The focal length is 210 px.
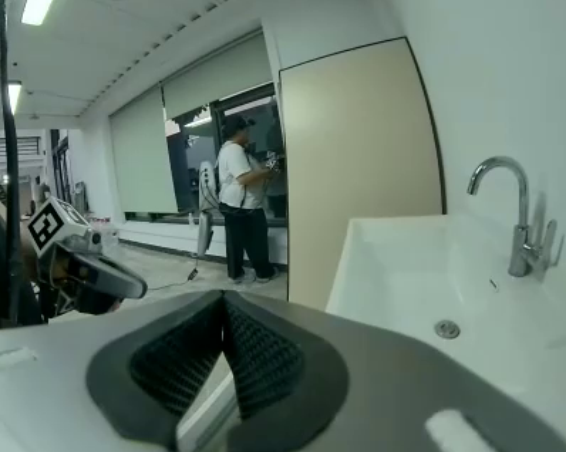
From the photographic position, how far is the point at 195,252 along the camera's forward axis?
2.779m

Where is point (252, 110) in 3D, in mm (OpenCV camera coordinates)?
(-298, -1283, 2137)

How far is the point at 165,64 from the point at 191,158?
4.420ft

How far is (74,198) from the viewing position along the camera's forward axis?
343.8 cm

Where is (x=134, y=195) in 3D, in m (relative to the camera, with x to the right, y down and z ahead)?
(-2.634, -0.476, 3.195)

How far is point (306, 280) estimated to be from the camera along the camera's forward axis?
1.421 meters

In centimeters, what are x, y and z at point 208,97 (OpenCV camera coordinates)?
(-87.1, -158.7, 221.1)

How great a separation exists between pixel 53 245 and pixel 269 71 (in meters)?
2.391

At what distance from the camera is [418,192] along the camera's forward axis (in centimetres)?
112.7

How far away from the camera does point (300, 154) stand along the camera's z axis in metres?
1.347

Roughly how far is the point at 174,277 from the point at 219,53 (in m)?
2.802

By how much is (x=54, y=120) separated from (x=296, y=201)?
16.416 feet

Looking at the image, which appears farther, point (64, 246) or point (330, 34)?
point (330, 34)

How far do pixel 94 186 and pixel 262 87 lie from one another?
156.07 inches

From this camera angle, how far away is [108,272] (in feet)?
0.696

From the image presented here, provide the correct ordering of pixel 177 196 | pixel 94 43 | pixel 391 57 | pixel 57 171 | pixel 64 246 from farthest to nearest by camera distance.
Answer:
pixel 57 171
pixel 177 196
pixel 94 43
pixel 391 57
pixel 64 246

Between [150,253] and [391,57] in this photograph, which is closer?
[391,57]

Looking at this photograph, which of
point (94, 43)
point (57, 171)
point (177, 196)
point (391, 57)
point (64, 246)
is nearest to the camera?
point (64, 246)

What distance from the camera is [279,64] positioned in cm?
162.5

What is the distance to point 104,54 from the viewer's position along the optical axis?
1539mm

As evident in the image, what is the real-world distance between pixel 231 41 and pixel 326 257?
247.6 centimetres

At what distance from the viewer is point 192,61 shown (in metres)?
2.073

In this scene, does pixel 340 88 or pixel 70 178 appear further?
pixel 70 178
